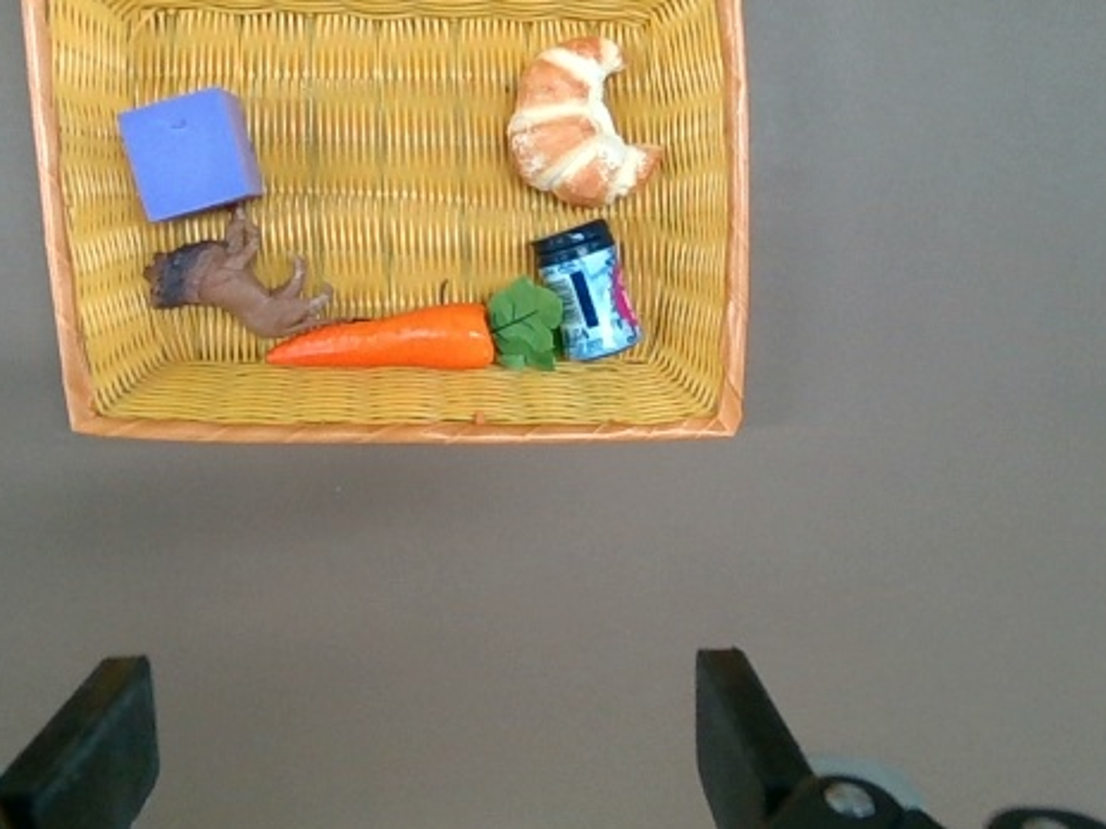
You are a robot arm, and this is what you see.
(1) The arm must reach the purple cube seen at column 189, row 148, starting from the orange carrot; which direction across the image is that, left or right?
[A] right
[B] left
Solution: [B]
(2) To tow the purple cube seen at column 189, row 148 further from the centre of the photo, which side of it should the rope be tied to, left or right?
[A] left
[B] right
Solution: [A]
(3) If a lid made to fit the yellow basket seen at column 375, row 46 were put over the purple cube seen at column 189, row 148, would it be too small?
[A] yes
[B] no
Solution: [B]
